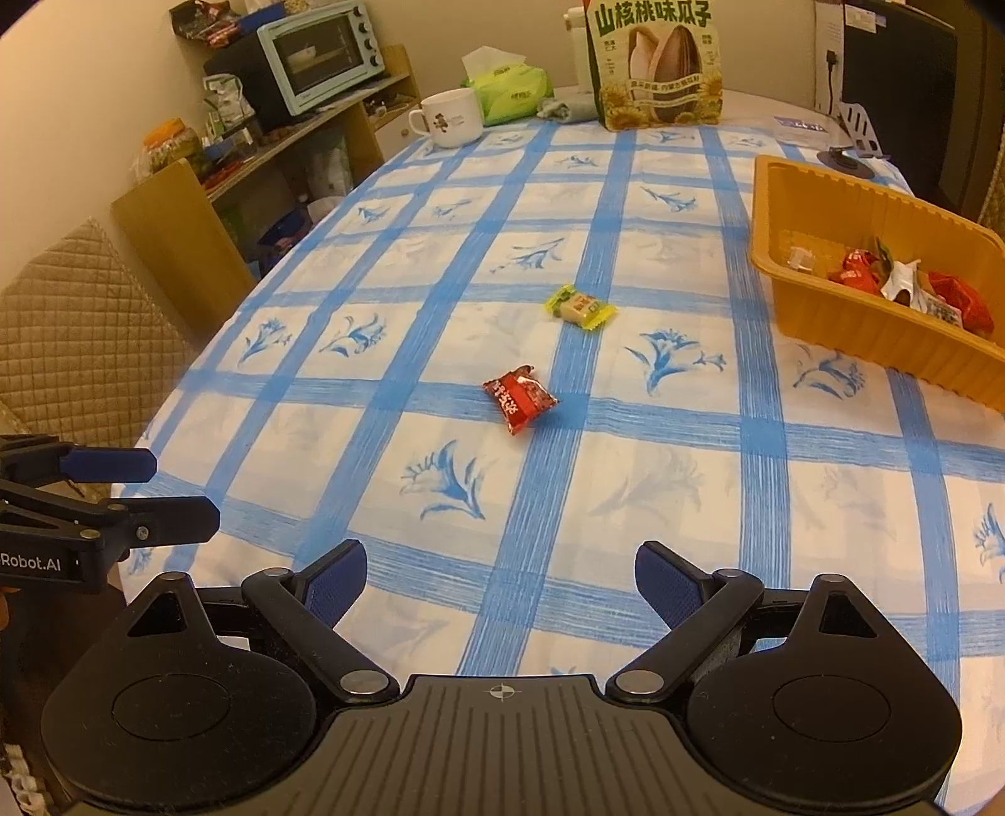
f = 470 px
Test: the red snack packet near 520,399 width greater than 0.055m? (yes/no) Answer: no
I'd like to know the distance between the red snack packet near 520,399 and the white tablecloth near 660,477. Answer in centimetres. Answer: 9cm
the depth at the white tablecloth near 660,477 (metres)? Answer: 0.24m
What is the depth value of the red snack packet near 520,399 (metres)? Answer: 0.27m
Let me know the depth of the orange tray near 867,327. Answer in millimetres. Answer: 225mm
